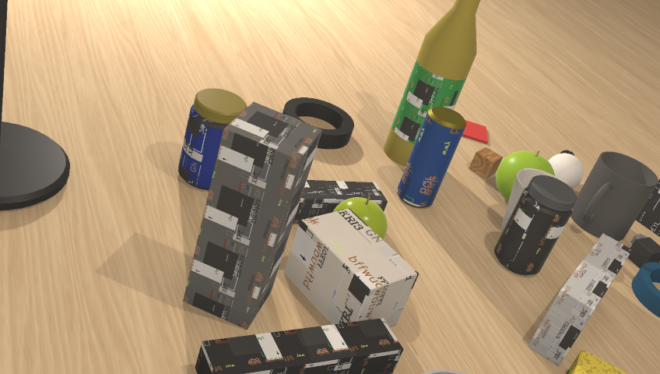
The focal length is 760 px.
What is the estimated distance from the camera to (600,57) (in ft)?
6.125

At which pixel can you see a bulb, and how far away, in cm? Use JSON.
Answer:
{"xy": [567, 167], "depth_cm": 115.9}

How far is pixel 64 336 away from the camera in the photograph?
677 mm

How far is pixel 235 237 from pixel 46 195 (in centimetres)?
24.9

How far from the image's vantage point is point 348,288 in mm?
758

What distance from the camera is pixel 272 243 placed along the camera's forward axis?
69.0cm

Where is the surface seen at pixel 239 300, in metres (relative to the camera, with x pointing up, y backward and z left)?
(-0.110, -0.733, 0.088)

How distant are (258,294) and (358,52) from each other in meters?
0.809

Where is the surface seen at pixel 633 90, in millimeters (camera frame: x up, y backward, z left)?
(219, -1720, -689)

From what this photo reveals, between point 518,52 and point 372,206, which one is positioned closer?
point 372,206

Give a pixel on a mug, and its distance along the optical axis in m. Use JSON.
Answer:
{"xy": [613, 195], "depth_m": 1.071}

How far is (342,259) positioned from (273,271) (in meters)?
0.070

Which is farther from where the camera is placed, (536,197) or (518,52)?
(518,52)

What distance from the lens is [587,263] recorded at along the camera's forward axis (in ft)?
2.836

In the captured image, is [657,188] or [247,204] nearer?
[247,204]

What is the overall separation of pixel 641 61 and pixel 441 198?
113.3cm

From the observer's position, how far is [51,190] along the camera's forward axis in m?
0.821

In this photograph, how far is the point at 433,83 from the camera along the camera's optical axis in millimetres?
1048

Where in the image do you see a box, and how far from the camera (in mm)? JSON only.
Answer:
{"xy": [250, 212], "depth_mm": 682}

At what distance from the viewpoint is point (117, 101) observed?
1041mm
